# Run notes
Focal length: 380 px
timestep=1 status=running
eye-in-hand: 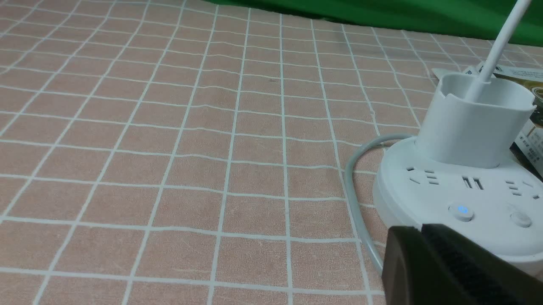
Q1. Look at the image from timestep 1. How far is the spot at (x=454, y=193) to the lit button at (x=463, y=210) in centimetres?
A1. 2.0 centimetres

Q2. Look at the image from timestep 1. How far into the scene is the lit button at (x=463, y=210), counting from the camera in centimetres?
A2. 26.8 centimetres

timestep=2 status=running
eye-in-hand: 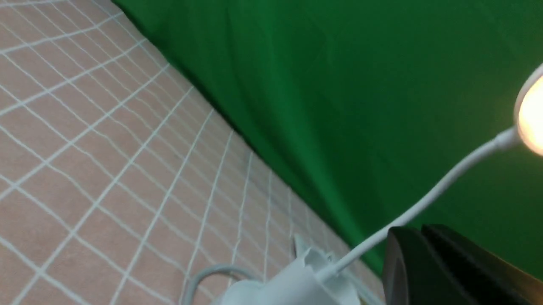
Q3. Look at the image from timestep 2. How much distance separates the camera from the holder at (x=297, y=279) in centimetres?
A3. 33.1 centimetres

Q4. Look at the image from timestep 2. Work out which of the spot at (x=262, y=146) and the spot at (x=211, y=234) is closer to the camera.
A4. the spot at (x=211, y=234)

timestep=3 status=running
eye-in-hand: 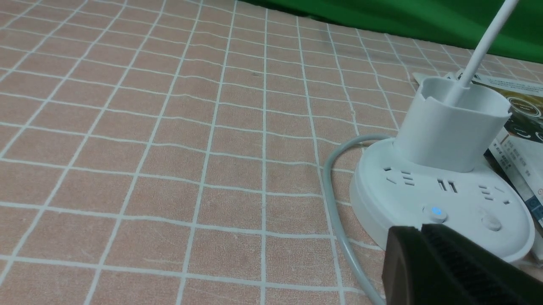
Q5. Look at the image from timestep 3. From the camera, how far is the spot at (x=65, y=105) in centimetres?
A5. 35.9 centimetres

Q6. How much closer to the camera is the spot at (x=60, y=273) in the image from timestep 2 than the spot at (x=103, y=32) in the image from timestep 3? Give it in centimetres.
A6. 22.8 centimetres

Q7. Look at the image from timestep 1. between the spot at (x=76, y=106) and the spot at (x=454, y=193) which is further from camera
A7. the spot at (x=76, y=106)

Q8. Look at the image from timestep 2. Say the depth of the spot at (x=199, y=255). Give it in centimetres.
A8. 37.6 centimetres

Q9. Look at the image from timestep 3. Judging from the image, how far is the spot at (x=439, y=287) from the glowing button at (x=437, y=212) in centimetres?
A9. 20.1 centimetres

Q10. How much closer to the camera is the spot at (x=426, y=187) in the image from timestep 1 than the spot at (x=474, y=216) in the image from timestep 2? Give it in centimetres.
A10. 41.0 centimetres

